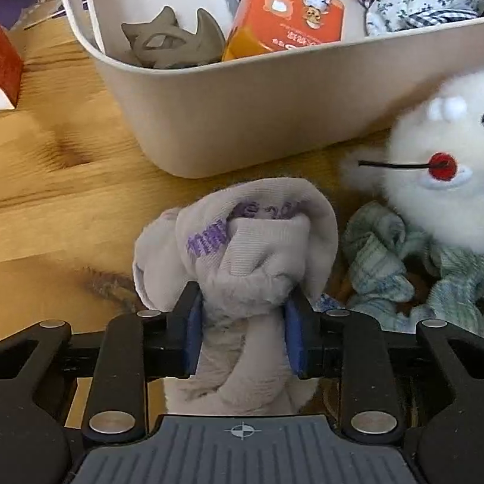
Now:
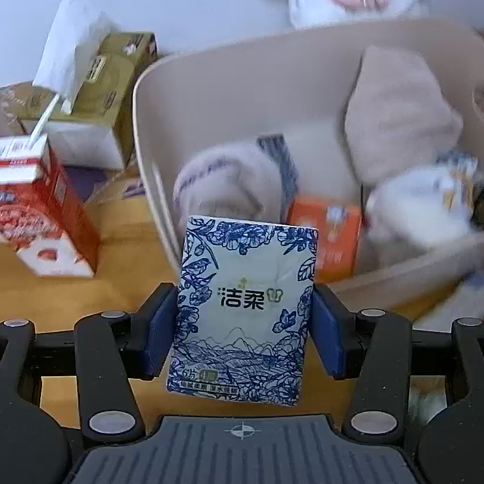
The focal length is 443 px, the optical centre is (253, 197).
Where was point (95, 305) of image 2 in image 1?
[13, 143]
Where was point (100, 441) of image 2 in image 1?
on the gripper
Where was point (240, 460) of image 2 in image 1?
on the gripper
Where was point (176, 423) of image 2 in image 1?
on the gripper
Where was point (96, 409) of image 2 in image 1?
on the gripper
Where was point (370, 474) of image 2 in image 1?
on the gripper
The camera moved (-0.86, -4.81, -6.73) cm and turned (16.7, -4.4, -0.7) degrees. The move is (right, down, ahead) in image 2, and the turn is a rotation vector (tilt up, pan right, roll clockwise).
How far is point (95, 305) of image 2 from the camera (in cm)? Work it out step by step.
Match in image 1: (13, 143)
Lens distortion: too large to triangulate
Depth by eye ≈ 33.0 cm
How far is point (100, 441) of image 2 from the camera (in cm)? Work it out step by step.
Match in image 1: it moves with the camera, so can't triangulate
Depth by eye ≈ 5.7 cm
